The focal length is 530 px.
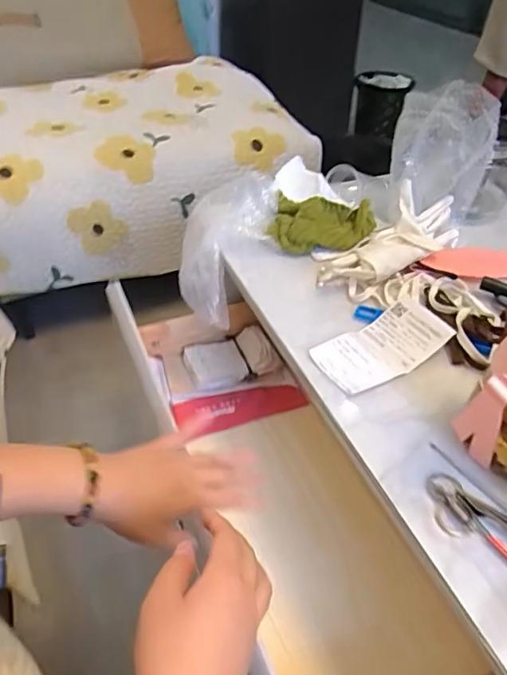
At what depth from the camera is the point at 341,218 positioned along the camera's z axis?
0.764 metres

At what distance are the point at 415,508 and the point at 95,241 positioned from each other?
39.30 inches

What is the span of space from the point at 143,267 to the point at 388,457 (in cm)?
95.7

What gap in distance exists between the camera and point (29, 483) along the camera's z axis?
370 mm

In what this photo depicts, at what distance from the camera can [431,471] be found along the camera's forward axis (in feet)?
1.570

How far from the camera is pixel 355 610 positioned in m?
0.600

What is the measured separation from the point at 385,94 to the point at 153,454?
7.528ft

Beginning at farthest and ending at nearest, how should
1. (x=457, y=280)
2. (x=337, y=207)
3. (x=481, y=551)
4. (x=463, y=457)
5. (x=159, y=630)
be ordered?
(x=337, y=207), (x=457, y=280), (x=463, y=457), (x=481, y=551), (x=159, y=630)

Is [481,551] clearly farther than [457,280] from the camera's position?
No

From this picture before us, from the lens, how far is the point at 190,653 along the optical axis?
0.266 metres

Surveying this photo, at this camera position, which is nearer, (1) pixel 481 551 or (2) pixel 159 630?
(2) pixel 159 630

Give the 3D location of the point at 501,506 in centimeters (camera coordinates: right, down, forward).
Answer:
(21.1, 14.4, 45.2)

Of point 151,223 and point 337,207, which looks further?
point 151,223

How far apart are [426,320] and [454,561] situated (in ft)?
0.886

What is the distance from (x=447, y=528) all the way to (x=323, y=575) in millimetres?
249

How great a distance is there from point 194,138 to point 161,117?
0.178m

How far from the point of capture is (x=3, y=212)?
1.131 m

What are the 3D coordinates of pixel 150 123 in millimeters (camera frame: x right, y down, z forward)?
(-265, -550, 1369)

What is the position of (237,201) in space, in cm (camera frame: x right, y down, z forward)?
(-2.2, -19.2, 75.4)

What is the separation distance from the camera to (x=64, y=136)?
1219 mm

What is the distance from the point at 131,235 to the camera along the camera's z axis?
49.04 inches

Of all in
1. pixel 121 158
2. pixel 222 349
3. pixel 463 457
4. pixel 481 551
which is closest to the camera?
pixel 481 551

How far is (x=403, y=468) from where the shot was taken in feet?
1.555
